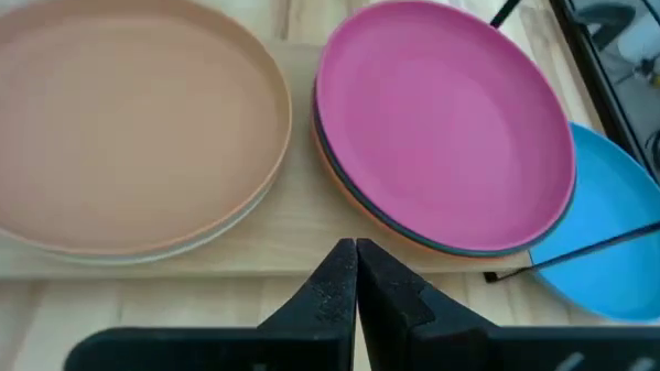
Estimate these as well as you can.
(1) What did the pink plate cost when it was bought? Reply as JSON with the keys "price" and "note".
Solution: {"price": null, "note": "The price can't be told from the photo."}
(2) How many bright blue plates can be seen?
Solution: Just one
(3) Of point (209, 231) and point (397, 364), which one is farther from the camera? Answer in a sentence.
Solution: Between point (397, 364) and point (209, 231), the greater distance from the camera belongs to point (209, 231).
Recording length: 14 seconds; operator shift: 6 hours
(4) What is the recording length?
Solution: 14 seconds
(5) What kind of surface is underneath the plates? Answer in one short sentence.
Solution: The plates are on a light wooden surface.
